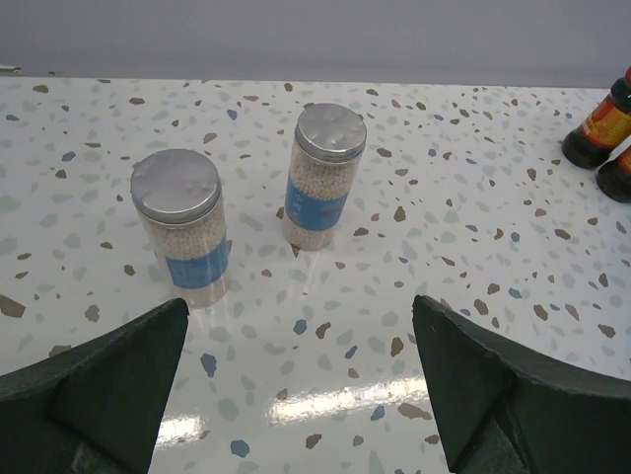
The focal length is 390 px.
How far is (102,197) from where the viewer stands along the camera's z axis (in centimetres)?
41.1

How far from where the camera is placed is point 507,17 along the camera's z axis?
23.32 inches

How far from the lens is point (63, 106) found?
47.3cm

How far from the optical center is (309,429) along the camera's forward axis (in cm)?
32.2

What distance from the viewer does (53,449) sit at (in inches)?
2.85

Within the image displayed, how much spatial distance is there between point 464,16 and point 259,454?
637 mm

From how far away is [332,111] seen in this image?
0.318 m

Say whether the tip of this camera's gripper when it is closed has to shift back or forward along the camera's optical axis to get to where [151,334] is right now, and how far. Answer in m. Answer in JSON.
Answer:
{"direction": "back", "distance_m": 0.033}

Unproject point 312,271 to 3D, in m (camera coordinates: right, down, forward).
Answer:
(-0.010, 0.032, 0.404)

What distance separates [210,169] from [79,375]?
202 millimetres

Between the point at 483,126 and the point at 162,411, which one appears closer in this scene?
the point at 162,411

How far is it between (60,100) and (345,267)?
1.356 ft

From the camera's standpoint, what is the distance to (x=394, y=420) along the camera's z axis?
0.337 meters

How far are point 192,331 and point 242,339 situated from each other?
45 millimetres

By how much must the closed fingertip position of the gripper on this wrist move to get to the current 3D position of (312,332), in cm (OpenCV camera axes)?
(-0.1, 6.4, 22.0)

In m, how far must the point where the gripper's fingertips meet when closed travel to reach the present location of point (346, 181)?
0.201

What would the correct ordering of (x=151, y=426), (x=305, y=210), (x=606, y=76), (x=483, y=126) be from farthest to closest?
(x=606, y=76) > (x=483, y=126) > (x=305, y=210) > (x=151, y=426)

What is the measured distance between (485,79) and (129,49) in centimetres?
58.2

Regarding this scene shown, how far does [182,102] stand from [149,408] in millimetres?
479

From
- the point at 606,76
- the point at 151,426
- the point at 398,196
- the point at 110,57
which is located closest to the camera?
the point at 151,426

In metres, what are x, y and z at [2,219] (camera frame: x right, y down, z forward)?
(-0.319, -0.020, 0.380)

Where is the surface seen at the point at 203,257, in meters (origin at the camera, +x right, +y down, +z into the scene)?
(-0.090, 0.013, 0.292)

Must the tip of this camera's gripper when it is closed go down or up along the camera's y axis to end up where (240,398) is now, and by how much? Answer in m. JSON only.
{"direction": "down", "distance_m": 0.110}

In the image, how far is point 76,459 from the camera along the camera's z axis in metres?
0.079

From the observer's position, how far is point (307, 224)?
0.376 meters

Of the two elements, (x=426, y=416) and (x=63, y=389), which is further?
(x=426, y=416)

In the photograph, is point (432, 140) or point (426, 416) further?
point (432, 140)
